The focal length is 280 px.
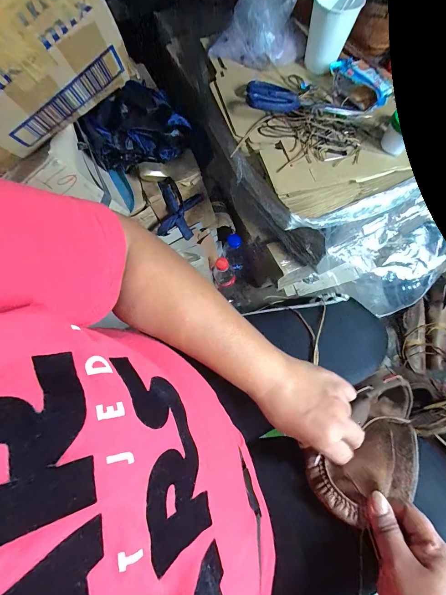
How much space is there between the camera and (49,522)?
11.5 cm

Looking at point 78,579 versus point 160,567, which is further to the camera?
point 160,567

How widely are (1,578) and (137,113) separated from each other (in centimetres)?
51.3

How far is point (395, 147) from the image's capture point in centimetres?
40.9

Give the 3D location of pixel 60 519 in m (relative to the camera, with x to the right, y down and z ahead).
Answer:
(-0.066, 0.090, 0.117)

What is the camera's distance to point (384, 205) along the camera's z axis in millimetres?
430

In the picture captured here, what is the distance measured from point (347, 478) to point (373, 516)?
0.040 metres

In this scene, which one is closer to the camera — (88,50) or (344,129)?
(88,50)

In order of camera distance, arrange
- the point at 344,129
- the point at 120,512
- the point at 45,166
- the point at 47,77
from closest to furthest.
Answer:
the point at 120,512 < the point at 47,77 < the point at 45,166 < the point at 344,129

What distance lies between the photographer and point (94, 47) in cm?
32.3

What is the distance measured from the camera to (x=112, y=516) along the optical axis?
0.128m

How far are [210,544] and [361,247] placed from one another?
1.448ft

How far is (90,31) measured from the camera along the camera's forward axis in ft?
1.009

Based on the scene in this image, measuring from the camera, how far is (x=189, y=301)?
267mm

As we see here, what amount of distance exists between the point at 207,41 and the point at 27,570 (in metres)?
0.636

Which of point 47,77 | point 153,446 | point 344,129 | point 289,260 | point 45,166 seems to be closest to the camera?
point 153,446

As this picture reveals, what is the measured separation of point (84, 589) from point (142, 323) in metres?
0.179

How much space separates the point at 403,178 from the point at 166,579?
1.718 feet

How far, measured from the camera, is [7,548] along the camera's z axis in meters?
0.105

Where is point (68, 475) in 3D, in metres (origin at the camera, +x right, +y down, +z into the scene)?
(-0.066, 0.077, 0.124)

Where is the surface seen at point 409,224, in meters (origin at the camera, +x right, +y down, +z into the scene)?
(0.311, -0.121, 0.463)

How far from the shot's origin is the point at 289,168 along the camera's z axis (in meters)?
0.401
